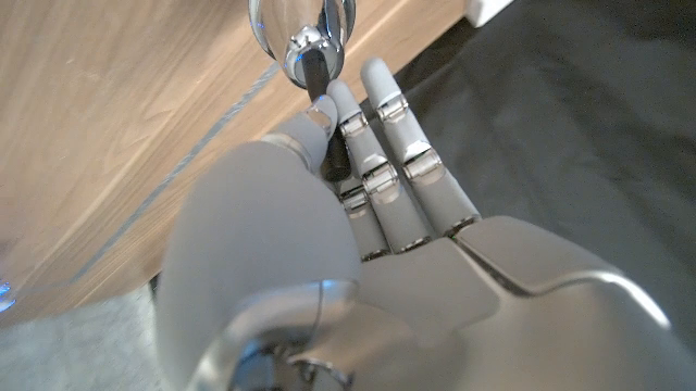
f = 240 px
**Question:** In this picture, how far from the camera is pixel (616, 161)? (in centimetres) Format: JSON
**Answer:** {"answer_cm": 41.9}

**Question:** How far does pixel (92, 362) lie from the point of view of this shot? (in centimetres) Format: JSON
**Answer:** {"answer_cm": 73.6}

**Question:** Distance of pixel (92, 362) relative to pixel (212, 43)? (in centimetres) Format: JSON
**Answer:** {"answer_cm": 97.0}

**Question:** How far into the scene is pixel (212, 43), counting from the camera? (in centimetres) Format: JSON
**Answer:** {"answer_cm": 30.4}

**Question:** Judging from the image, how far is pixel (281, 82) from pixel (630, 232)? (in centimetres) Format: JSON
**Answer:** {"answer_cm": 63.3}

